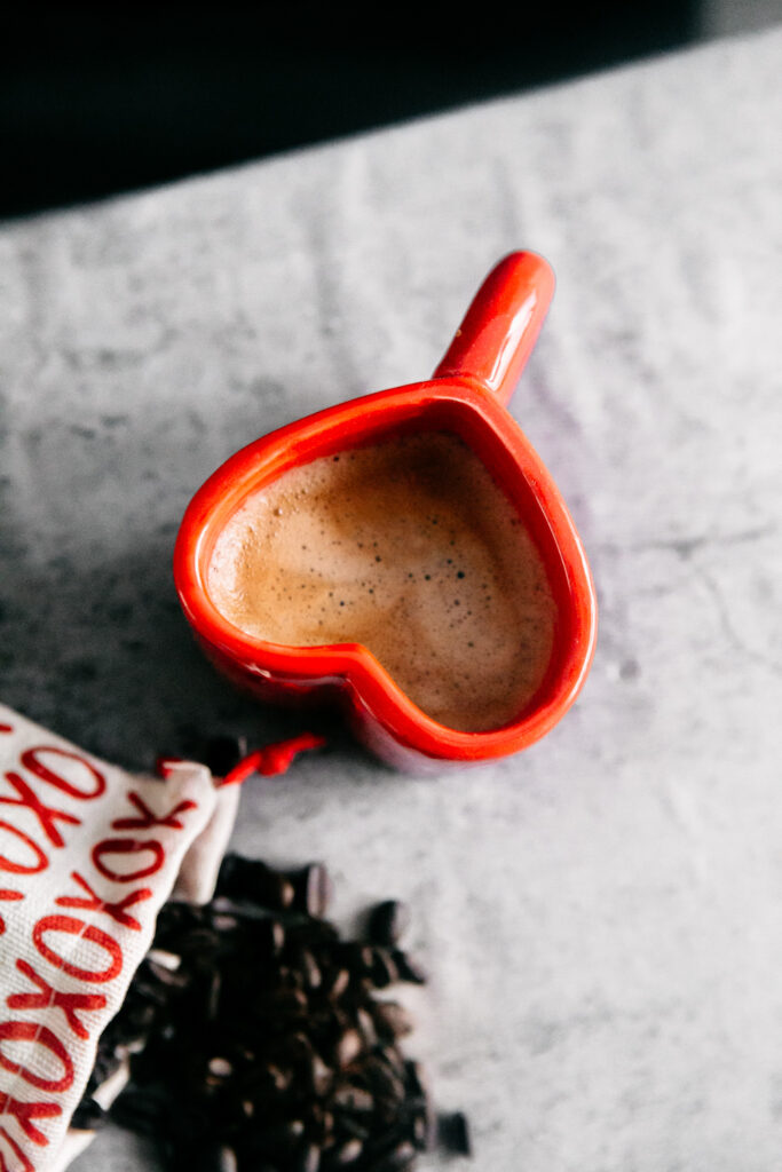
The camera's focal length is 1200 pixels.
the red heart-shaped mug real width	98 millimeters
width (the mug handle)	18 millimeters
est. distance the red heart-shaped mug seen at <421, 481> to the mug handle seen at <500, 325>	44 millimeters
